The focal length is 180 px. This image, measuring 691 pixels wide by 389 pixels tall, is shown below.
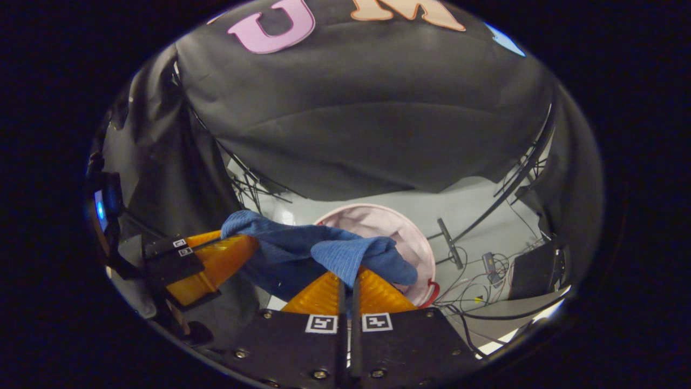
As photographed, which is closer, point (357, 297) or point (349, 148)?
point (357, 297)

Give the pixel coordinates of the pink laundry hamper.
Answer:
(410,232)

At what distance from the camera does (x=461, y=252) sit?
771 millimetres

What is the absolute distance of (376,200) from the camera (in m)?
1.004

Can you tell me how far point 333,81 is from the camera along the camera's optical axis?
393 mm

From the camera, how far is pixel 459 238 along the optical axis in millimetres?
701

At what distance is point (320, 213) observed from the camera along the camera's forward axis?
3.246ft

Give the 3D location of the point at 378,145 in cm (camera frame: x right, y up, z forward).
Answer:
(11.6, 22.5, 60.0)

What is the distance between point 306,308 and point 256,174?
2.929 ft

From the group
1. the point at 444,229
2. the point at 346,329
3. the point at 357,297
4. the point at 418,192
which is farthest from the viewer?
the point at 418,192

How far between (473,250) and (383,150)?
32.07 inches

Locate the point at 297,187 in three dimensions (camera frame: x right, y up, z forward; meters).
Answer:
(-0.263, 0.068, 0.881)

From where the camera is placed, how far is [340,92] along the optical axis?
16.68 inches

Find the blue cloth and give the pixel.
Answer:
(302,254)

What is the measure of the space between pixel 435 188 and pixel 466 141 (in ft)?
1.339

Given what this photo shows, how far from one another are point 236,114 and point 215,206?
0.473 meters

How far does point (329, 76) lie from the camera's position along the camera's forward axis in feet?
1.239

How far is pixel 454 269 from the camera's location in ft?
2.424

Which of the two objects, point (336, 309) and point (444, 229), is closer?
point (336, 309)
